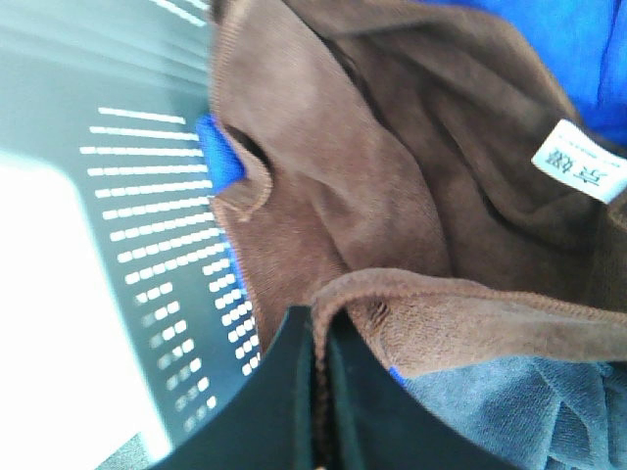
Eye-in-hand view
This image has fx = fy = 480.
Prompt: Need depth of the blue cloth at (220, 158) from the camera.
A. 0.307 metres
B. 0.874 metres
C. 1.476 metres
D. 0.518 metres
Response: A.

Prompt: distance from camera to the grey basket at (148, 196)?
A. 0.380 metres
B. 0.251 metres
Response: B.

Prompt: quick q: the dark brown towel at (333, 187) under 0.3 metres from the cam?
A. No
B. Yes
Response: B.

